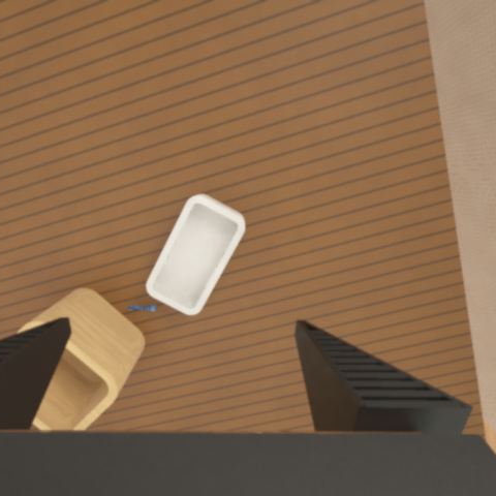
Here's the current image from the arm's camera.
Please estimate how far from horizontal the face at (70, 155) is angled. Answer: 0 deg
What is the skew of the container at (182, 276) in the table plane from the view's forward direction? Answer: 33 deg
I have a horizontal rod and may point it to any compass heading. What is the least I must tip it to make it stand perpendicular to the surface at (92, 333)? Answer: 0 deg
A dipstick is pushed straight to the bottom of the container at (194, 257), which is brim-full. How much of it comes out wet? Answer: 1.7cm
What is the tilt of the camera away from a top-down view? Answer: 13 deg
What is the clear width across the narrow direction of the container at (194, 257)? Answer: 4.2cm
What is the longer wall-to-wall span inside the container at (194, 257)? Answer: 8.8cm
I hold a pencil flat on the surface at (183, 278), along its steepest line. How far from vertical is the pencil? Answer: 90 deg
